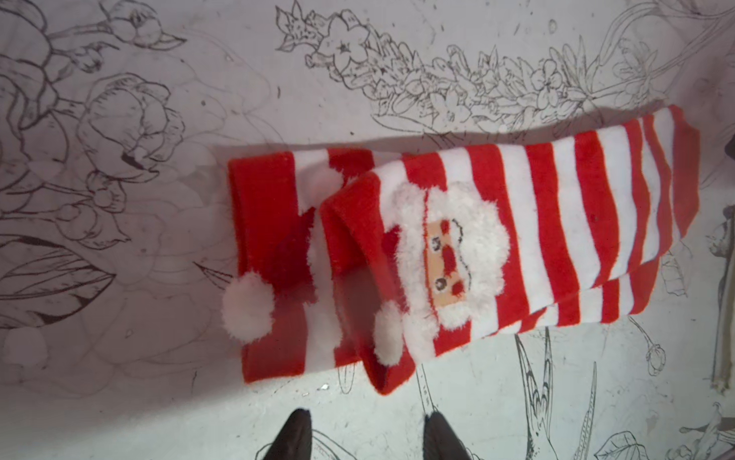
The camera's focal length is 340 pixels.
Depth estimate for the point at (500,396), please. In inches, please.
The camera is 6.9 inches from the point at (500,396).
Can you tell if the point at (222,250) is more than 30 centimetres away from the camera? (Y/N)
N
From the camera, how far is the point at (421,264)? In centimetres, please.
Roughly 13.3 centimetres.
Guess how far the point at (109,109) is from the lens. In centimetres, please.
About 10.9 centimetres.
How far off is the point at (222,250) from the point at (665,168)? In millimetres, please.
About 248 millimetres.
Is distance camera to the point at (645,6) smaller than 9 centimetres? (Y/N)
N
